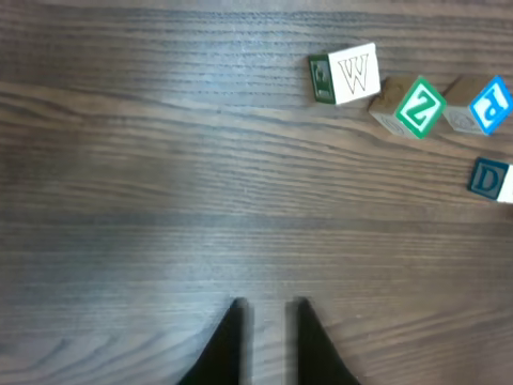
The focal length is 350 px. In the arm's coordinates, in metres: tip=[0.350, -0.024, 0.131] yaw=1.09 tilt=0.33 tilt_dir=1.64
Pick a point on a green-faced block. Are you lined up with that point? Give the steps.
Green-faced block: at (409, 105)
Spot straight below the gripper: (202, 185)
Error right in the picture ~ 0.127 m
Error up in the picture ~ 0.053 m
Picture right, in the arm's axes = (cos(yaw), sin(yaw)) = (cos(1.09), sin(1.09)) = (0.462, 0.887)
Picture up, in the arm's axes = (-sin(yaw), cos(yaw)) = (-0.887, 0.462)
Move = error right * picture right + error up * picture up = 0.127 * (0.462, 0.887) + 0.053 * (-0.887, 0.462) = (0.012, 0.137) m
Goal = tip + move = (0.350, -0.024) + (0.012, 0.137) = (0.362, 0.113) m
Length of the move = sqrt(0.012**2 + 0.137**2) = 0.138 m
Lined up (within 0.02 m)? 0.138 >= 0.02, so no
